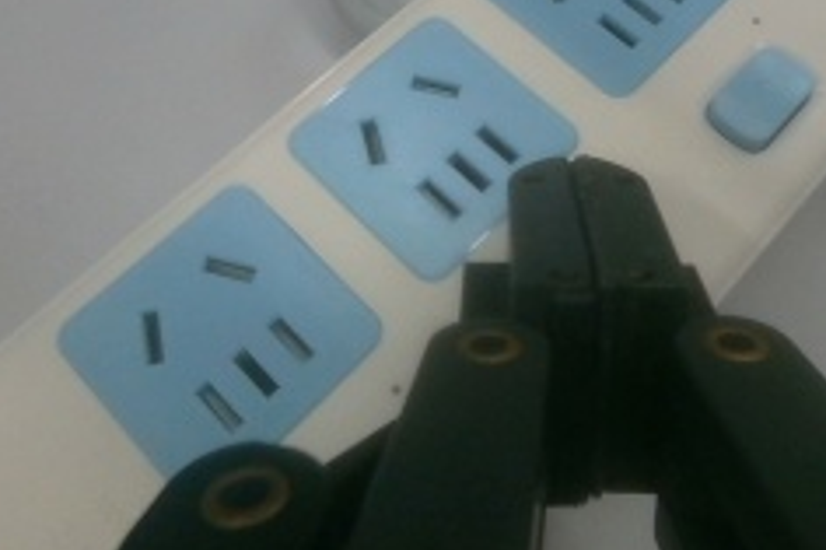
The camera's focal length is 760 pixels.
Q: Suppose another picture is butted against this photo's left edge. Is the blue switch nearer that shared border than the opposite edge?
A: no
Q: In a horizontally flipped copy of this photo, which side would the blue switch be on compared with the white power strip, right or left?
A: left
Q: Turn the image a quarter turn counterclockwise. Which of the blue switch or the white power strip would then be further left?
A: the blue switch
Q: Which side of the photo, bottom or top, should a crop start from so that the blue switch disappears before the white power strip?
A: top
